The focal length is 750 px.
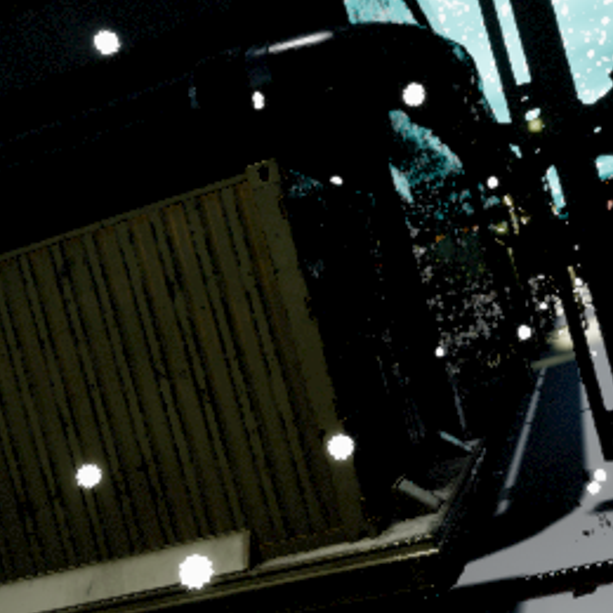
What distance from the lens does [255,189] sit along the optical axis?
524 centimetres

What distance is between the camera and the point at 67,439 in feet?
19.4

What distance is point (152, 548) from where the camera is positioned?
5.74m

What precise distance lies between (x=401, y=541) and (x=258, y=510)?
1126 mm

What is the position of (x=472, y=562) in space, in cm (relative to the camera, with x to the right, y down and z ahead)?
(188, 287, 823)

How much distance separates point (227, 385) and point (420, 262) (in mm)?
4948

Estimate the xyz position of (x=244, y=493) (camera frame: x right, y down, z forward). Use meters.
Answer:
(-0.41, 1.34, 5.46)

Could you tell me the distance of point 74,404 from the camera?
589 cm

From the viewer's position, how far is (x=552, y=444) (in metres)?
12.7

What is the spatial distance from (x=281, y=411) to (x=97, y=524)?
1706 mm

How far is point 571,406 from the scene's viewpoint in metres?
15.7

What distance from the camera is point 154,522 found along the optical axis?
18.8ft

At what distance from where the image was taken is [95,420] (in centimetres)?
582

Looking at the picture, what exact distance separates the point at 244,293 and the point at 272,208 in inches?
24.9

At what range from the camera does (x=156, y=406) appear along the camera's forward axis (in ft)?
18.6

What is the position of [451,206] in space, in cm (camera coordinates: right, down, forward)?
(316, -213, 1589)
